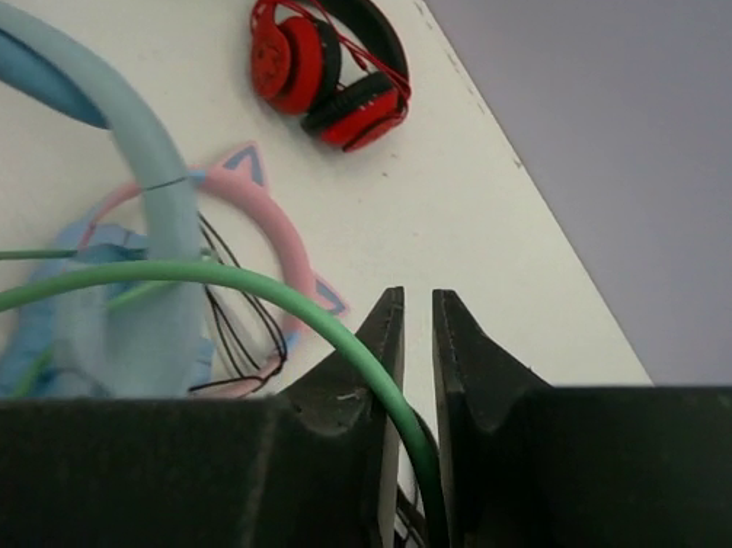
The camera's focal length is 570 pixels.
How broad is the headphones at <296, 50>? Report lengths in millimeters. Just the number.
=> 173
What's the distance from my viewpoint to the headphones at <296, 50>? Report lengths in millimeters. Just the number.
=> 480
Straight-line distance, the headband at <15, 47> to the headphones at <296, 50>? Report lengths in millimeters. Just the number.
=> 329
